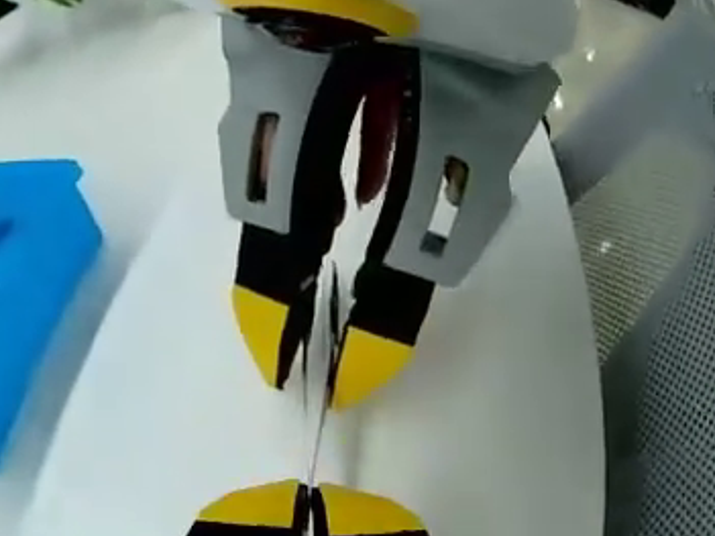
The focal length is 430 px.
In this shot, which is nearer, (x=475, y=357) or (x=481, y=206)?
(x=481, y=206)

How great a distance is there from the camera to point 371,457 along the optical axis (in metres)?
0.154

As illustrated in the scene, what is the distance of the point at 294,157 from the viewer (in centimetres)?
10.8

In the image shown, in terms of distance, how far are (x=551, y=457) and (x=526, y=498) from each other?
20 millimetres

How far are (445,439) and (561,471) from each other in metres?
0.053

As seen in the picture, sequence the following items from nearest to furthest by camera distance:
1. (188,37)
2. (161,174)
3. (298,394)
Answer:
(298,394) → (161,174) → (188,37)

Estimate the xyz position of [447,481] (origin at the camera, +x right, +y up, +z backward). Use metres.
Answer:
(0.036, -0.081, -0.148)

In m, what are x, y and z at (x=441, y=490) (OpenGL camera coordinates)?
(0.034, -0.084, -0.147)

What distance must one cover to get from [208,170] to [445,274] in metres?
0.193

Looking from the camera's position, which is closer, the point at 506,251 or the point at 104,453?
the point at 104,453

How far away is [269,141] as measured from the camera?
11.2 cm

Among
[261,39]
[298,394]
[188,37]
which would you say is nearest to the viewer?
[261,39]

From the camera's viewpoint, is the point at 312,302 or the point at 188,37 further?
the point at 188,37

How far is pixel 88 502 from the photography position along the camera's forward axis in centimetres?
13.2

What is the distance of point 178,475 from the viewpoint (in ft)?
0.474

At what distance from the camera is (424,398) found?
17.0 centimetres

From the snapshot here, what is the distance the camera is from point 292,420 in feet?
0.532

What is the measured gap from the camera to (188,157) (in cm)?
26.0

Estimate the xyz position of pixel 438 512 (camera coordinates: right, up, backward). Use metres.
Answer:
(0.033, -0.091, -0.141)

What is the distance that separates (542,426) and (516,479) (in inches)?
1.03

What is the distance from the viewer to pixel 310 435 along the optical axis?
0.159m

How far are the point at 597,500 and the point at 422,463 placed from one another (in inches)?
3.17

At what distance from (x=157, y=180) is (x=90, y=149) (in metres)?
0.086
